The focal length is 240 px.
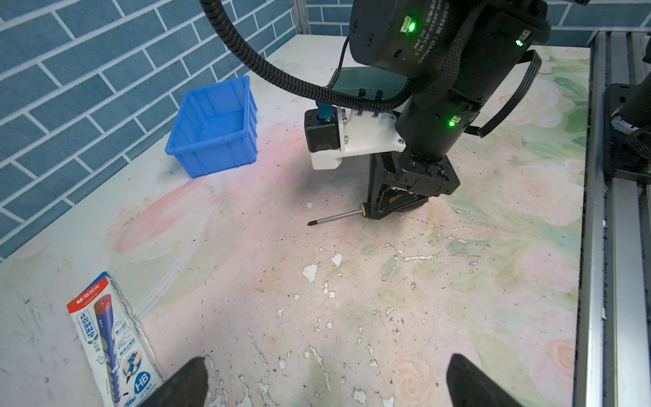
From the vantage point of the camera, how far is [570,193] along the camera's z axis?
29.0cm

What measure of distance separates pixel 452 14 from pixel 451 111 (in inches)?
2.60

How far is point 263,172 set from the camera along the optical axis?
40.1 cm

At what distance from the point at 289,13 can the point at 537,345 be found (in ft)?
3.167

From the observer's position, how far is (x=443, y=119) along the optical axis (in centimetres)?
20.0

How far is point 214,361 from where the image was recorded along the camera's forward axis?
239 millimetres

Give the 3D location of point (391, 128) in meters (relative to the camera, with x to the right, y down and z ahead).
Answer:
(0.061, -0.065, 0.228)

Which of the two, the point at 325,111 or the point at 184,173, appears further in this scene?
the point at 184,173

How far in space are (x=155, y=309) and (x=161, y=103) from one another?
43.9cm

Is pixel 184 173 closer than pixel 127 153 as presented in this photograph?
Yes

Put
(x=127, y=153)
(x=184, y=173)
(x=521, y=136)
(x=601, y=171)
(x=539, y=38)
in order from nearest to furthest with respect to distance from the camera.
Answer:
(x=539, y=38) → (x=601, y=171) → (x=521, y=136) → (x=184, y=173) → (x=127, y=153)

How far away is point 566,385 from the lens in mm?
188

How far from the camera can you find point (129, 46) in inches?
18.63

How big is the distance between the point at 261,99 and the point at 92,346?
0.468 metres

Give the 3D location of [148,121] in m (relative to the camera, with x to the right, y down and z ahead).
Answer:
(-0.376, -0.162, 0.528)

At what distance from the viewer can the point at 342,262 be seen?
0.281 meters

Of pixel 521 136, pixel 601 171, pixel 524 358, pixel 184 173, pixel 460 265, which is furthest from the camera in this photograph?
pixel 184 173

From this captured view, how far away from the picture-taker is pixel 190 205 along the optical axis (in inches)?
15.10

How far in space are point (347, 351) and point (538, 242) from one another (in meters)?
0.232

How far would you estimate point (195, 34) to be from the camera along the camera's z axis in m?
0.572

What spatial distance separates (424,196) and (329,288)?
0.142 m

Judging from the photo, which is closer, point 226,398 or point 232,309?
point 226,398

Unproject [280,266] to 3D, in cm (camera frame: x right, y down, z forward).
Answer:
(-5.4, 7.1, 29.1)
